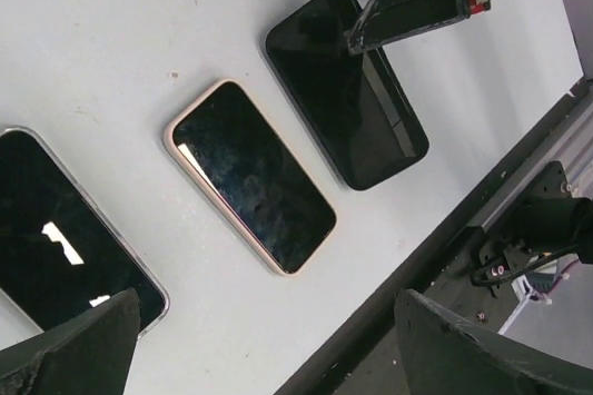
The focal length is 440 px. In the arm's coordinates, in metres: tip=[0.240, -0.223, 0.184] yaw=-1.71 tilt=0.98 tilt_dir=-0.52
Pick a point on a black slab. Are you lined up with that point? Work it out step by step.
Black slab: at (349, 96)
Where the gripper would land if it went straight down: (149, 275)
Error right in the image ≈ 0.173 m
Error up in the image ≈ 0.149 m
Image right, in the arm's axes = (cos(yaw), sin(yaw)) = (cos(-1.71), sin(-1.71)) = (-0.139, -0.990)
Image up, in the arm's axes = (-sin(yaw), cos(yaw)) = (0.990, -0.139)
Move = error right * image right + error up * image up = 0.173 * (-0.139, -0.990) + 0.149 * (0.990, -0.139) = (0.123, -0.192) m
New position = tip + move = (0.240, -0.223) + (0.123, -0.192) = (0.363, -0.415) m
Length of the move = sqrt(0.123^2 + (-0.192)^2) = 0.228 m
Lined up (within 0.02 m)? 0.228 >= 0.02, so no
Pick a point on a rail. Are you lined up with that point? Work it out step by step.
Rail: at (372, 315)
Where the gripper would land if it went straight down: (149, 275)
Error right in the image ≈ 0.215 m
Error up in the image ≈ -0.047 m
Image right, in the arm's axes = (cos(yaw), sin(yaw)) = (cos(-1.71), sin(-1.71)) = (-0.139, -0.990)
Image up, in the arm's axes = (-sin(yaw), cos(yaw)) = (0.990, -0.139)
Move = error right * image right + error up * image up = 0.215 * (-0.139, -0.990) + (-0.047) * (0.990, -0.139) = (-0.076, -0.206) m
New position = tip + move = (0.240, -0.223) + (-0.076, -0.206) = (0.164, -0.429) m
Length of the move = sqrt((-0.076)^2 + (-0.206)^2) = 0.220 m
Lined up (within 0.02 m)? 0.220 >= 0.02, so no
